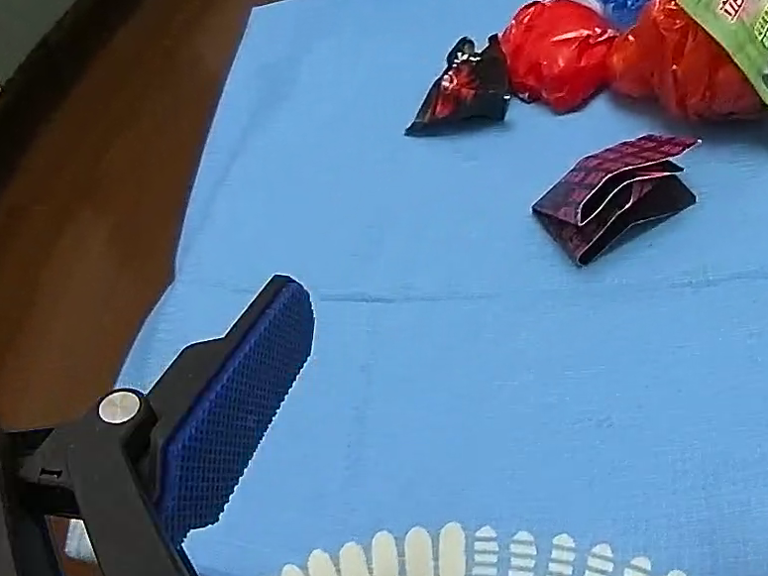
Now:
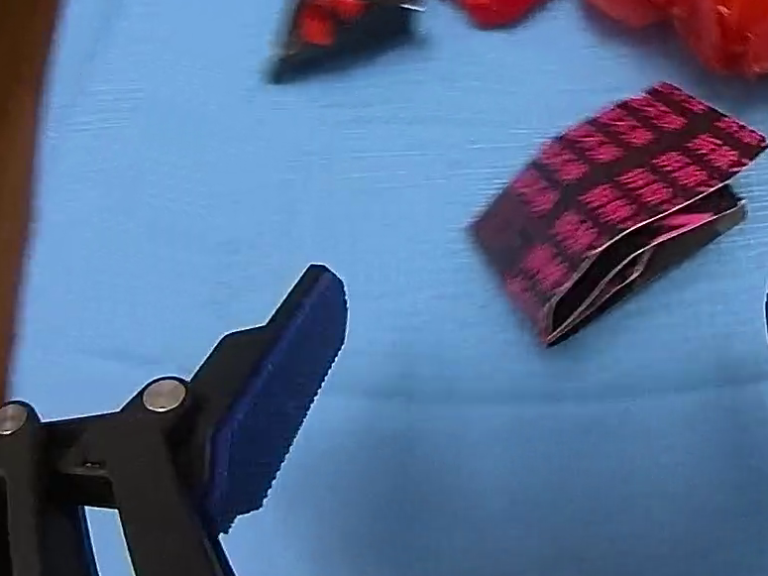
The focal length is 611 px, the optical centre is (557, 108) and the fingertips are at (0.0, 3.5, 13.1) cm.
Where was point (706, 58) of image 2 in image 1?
[672, 108]
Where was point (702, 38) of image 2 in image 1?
[668, 93]
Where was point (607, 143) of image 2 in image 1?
[612, 154]
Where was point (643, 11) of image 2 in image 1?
[639, 86]
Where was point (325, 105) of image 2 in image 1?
[447, 150]
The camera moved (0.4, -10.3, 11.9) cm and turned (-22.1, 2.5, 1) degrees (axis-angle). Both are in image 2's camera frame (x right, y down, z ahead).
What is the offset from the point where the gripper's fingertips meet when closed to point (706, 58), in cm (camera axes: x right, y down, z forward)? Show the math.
In image 1: (672, 108)
Lens distortion: small
Without the rotation = (672, 108) rotated by (22.1, -2.5, -1) degrees = (650, -141)
Shift in y = -141 - 58 = -199 px
Pixels from centre = -141 - 108 = -249 px
Depth = (focal length * move down - pixels from centre * move ahead) / shift = (611 * (-10.3) - (-249) * 11.9) / (-199) = (-6293.3 - (-2963.1)) / (-199) = -3330.2 / (-199) = 16.7 cm
Right of the camera = (x - centre x) * depth / focal length = (706 - 557) * 16.7 / 611 = 4.1 cm
Down from the camera = (y - centre y) * depth / focal length = (58 - 108) * 16.7 / 611 = -1.4 cm
Offset = (right, down, depth) - fingertips = (4.1, -1.4, 16.7) - (0.0, 3.5, 13.1) = (4.1, -4.9, 3.6) cm
Would closing now pinch that exact spot? no
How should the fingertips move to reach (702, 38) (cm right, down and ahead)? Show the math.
In image 1: (668, 93)
Lens distortion: small
Without the rotation = (668, 93) rotated by (22.1, -2.5, -1) degrees = (647, -159)
Shift in y = -159 - 38 = -197 px
Pixels from centre = -159 - 108 = -267 px
Depth = (focal length * move down - pixels from centre * move ahead) / shift = (611 * (-10.3) - (-267) * 11.9) / (-197) = (-6293.3 - (-3177.3)) / (-197) = -3116 / (-197) = 15.8 cm
Right of the camera = (x - centre x) * depth / focal length = (702 - 557) * 15.8 / 611 = 3.7 cm
Down from the camera = (y - centre y) * depth / focal length = (38 - 108) * 15.8 / 611 = -1.8 cm
Offset = (right, down, depth) - fingertips = (3.7, -1.8, 15.8) - (0.0, 3.5, 13.1) = (3.7, -5.3, 2.7) cm
Would closing now pinch that exact spot? no
